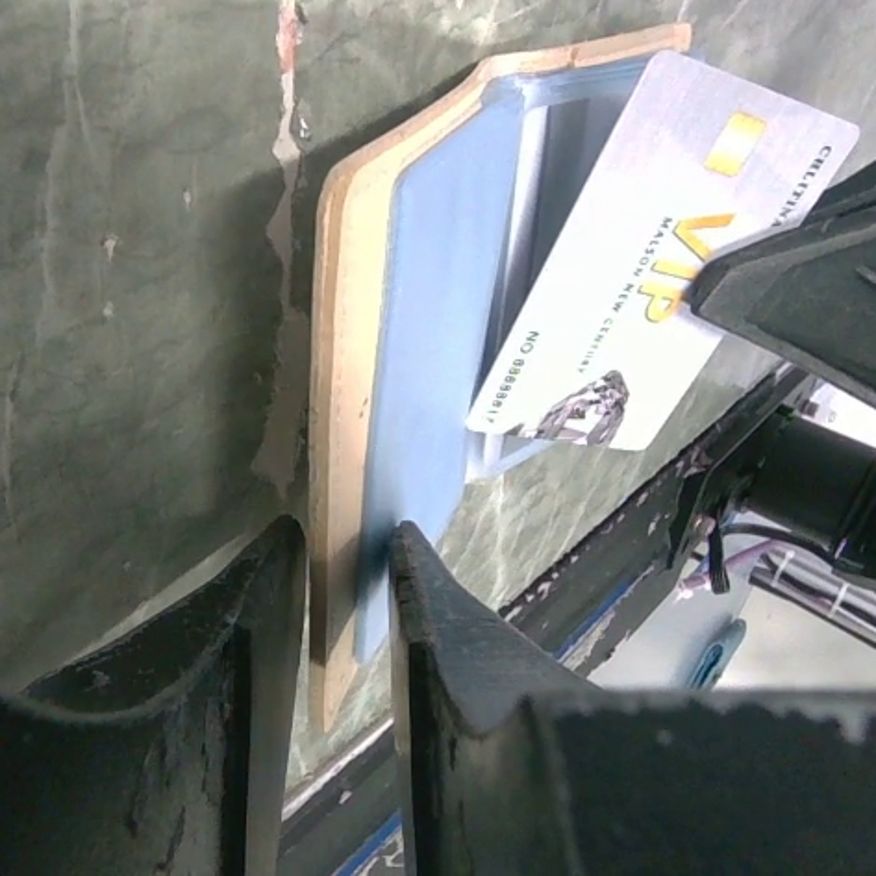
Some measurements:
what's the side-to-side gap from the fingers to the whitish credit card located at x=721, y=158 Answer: 7.2 cm right
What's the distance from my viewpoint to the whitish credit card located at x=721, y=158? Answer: 15.4 cm
